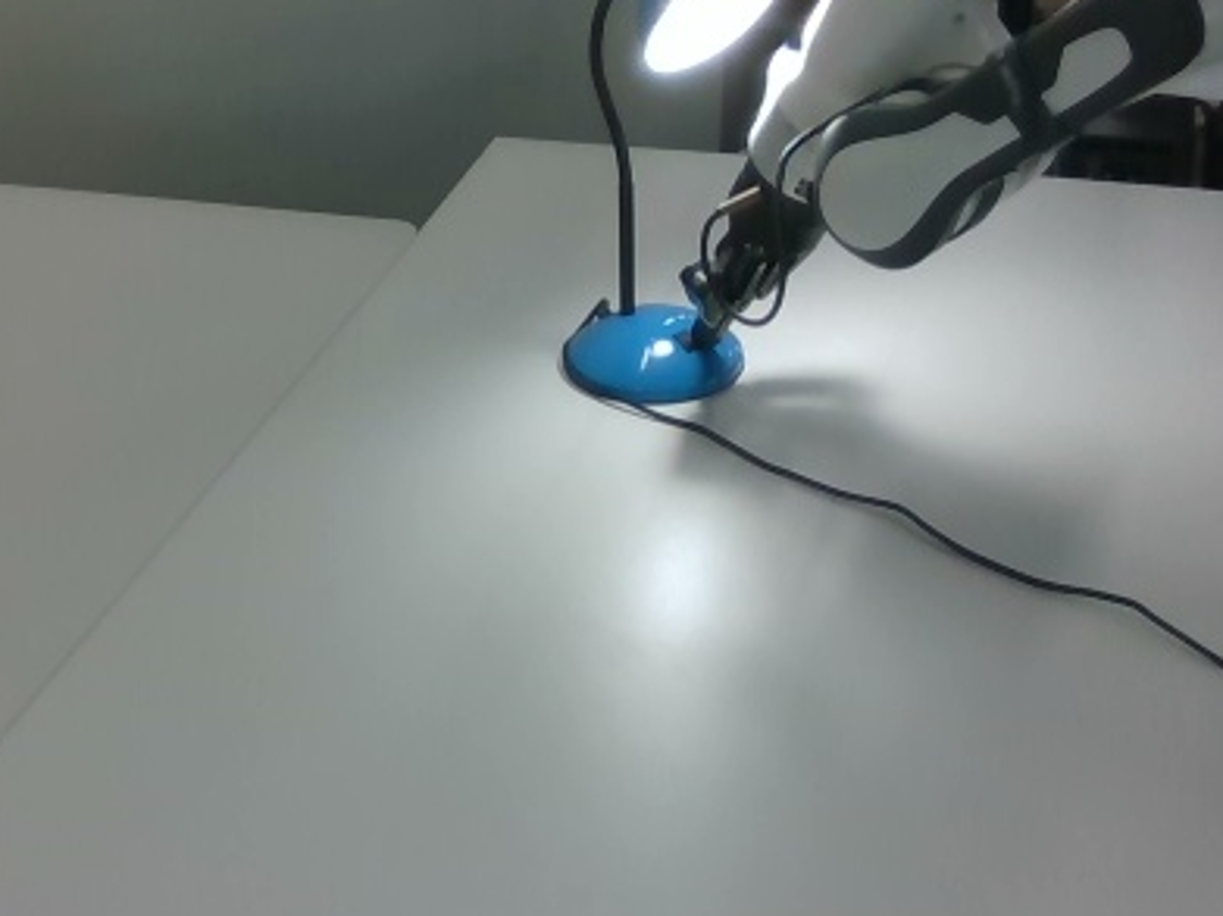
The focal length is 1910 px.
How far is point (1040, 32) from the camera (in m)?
1.063
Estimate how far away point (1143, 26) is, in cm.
102.5
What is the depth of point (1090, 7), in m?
1.039
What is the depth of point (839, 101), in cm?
124.3
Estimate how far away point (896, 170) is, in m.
1.140
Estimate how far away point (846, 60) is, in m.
1.219
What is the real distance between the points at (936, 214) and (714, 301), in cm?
27.1
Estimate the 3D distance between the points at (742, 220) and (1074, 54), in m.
0.326
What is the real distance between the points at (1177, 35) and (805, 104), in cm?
28.4
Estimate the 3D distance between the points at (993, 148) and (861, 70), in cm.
14.7
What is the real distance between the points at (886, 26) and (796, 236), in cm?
18.1
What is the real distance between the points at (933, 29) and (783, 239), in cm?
19.4
